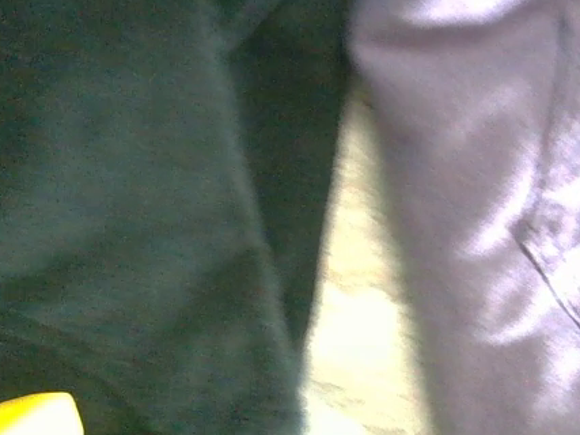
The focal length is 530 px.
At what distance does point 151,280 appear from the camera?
15.2 centimetres

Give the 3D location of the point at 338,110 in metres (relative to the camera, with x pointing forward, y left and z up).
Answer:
(0.165, -0.015, 0.033)

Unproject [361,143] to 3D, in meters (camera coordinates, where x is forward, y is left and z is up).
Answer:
(0.171, -0.023, 0.024)

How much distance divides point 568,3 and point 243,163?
109mm

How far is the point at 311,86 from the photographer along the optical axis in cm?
16.0

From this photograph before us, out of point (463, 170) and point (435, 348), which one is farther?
point (435, 348)

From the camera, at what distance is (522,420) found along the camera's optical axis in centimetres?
18.4

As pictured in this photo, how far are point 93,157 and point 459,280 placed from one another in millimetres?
119

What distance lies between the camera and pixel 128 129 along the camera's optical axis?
5.65 inches

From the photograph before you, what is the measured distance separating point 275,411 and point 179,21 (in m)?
0.12

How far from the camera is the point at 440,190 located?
0.17 m

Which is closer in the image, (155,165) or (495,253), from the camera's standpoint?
(155,165)

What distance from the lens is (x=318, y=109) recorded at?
0.16m

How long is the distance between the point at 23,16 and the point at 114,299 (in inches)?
2.97

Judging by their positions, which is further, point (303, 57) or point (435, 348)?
point (435, 348)

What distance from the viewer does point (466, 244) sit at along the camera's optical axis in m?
0.17

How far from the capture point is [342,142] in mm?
169

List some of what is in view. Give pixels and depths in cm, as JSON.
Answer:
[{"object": "black garment", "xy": [63, 161], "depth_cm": 14.2}]
